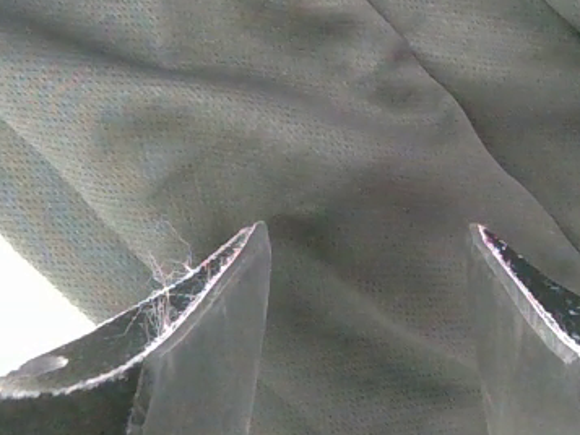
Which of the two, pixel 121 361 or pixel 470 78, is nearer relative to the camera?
pixel 121 361

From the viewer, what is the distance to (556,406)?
0.248 ft

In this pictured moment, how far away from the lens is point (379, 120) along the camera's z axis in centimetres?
16.7

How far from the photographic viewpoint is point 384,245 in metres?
0.17

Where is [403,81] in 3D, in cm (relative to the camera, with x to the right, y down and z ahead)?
(3.0, -3.6, 16.5)

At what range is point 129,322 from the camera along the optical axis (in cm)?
9.8

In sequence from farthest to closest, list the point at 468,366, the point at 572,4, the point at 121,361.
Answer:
1. the point at 468,366
2. the point at 572,4
3. the point at 121,361

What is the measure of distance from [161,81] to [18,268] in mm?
61

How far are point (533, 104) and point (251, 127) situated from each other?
7.8cm

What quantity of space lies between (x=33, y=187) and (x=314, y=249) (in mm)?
73

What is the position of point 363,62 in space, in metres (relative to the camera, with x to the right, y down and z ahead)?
(0.019, -0.041, 0.164)

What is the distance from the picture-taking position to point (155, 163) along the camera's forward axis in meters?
0.17

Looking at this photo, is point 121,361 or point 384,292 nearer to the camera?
point 121,361

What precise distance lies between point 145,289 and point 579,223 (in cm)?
12.1

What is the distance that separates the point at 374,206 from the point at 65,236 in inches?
3.16

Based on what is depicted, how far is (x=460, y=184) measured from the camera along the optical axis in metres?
0.17

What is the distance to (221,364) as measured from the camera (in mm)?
108

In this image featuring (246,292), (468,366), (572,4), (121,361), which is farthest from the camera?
(468,366)

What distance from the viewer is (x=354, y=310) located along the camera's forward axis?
0.587 feet

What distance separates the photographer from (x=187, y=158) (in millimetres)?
169

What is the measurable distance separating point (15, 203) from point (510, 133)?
0.13 meters

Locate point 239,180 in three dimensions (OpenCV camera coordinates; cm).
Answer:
(-1.3, -1.0, 17.0)

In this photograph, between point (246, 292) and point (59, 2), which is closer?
point (246, 292)
